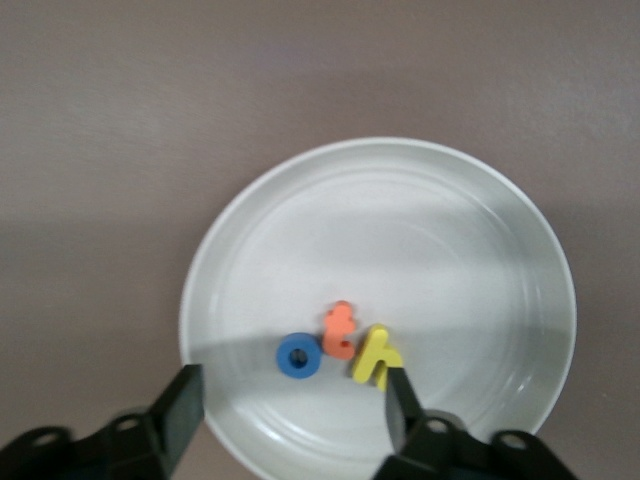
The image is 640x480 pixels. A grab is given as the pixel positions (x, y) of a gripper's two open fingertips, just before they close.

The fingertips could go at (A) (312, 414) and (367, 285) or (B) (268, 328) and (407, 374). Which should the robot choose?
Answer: B

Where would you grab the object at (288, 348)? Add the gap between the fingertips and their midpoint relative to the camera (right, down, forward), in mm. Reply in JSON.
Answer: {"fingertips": [[273, 378], [397, 321]], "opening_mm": 76, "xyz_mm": [7, 60, 214]}

